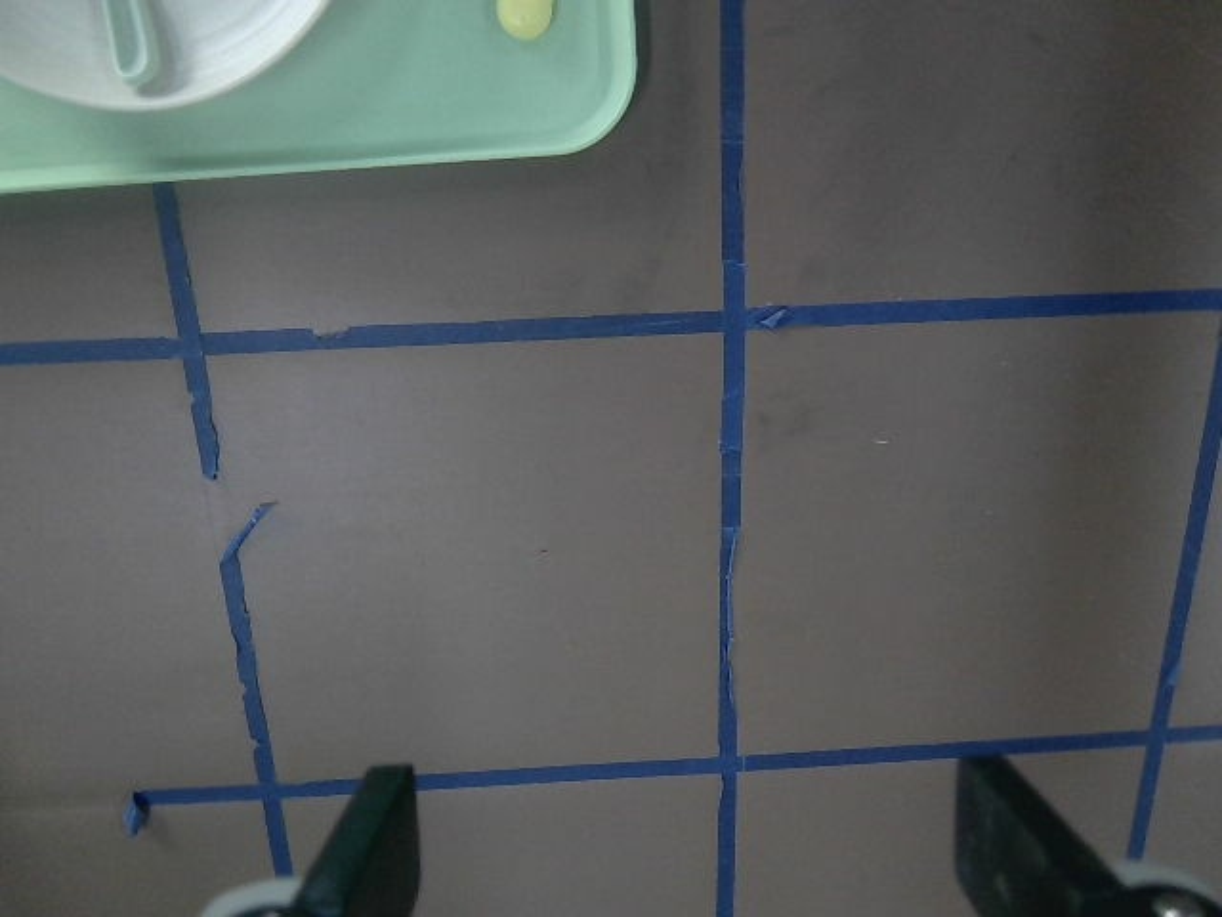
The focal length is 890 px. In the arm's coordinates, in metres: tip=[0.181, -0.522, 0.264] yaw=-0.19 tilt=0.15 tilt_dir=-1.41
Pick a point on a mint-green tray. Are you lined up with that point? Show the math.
Mint-green tray: pixel (396, 81)
Where the gripper would land: (614, 448)
Offset right in the picture ≈ -0.088 m
Offset up in the picture ≈ 0.162 m
Picture right, in the arm's axes = (cos(yaw), sin(yaw)) = (cos(-0.19), sin(-0.19)) = (0.982, -0.189)
Picture up, in the arm's axes = (-sin(yaw), cos(yaw)) = (0.189, 0.982)
Move = offset right × picture right + offset up × picture up = -0.088 × (0.982, -0.189) + 0.162 × (0.189, 0.982) = (-0.056, 0.176) m
Goal = tip + move = (0.181, -0.522) + (-0.056, 0.176) = (0.125, -0.346) m
Distance to move = √((-0.056)² + 0.176²) = 0.185 m
Lined up (within 0.02 m)? 0.185 ≥ 0.02, so no
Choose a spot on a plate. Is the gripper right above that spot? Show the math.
Plate: pixel (210, 46)
Where the gripper would land: (614, 448)
Offset right in the picture ≈ -0.160 m
Offset up in the picture ≈ 0.176 m
Picture right, in the arm's axes = (cos(yaw), sin(yaw)) = (cos(-0.19), sin(-0.19)) = (0.982, -0.189)
Picture up, in the arm's axes = (-sin(yaw), cos(yaw)) = (0.189, 0.982)
Move = offset right × picture right + offset up × picture up = -0.160 × (0.982, -0.189) + 0.176 × (0.189, 0.982) = (-0.124, 0.203) m
Goal = tip + move = (0.181, -0.522) + (-0.124, 0.203) = (0.057, -0.319) m
Distance to move = √((-0.124)² + 0.203²) = 0.238 m
Lined up (within 0.02 m)? 0.238 ≥ 0.02, so no
